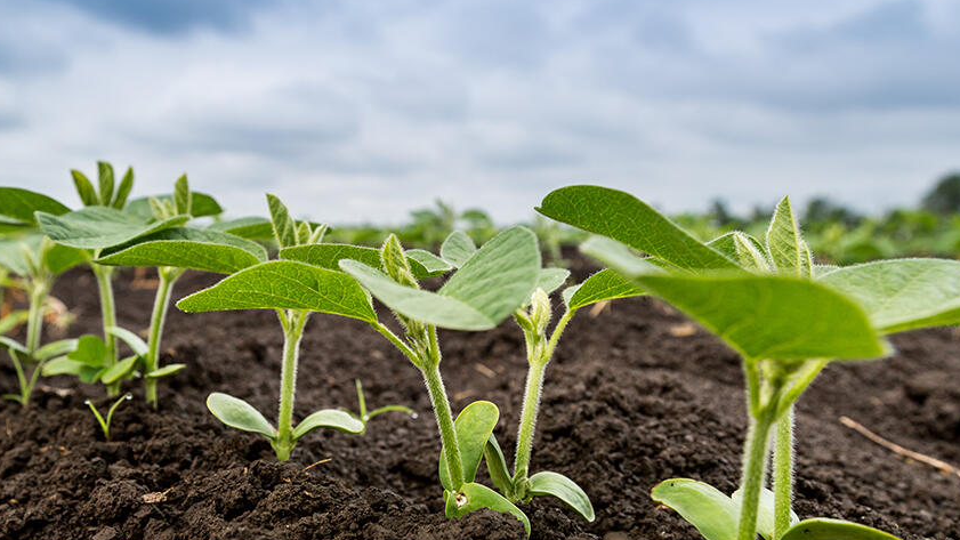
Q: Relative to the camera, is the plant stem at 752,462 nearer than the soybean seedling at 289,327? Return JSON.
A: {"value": true}
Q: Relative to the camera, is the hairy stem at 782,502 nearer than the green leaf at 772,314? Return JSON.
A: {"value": false}
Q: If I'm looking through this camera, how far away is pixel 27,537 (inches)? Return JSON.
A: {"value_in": 8.5}
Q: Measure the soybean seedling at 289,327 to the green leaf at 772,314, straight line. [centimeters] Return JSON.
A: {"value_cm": 12.0}
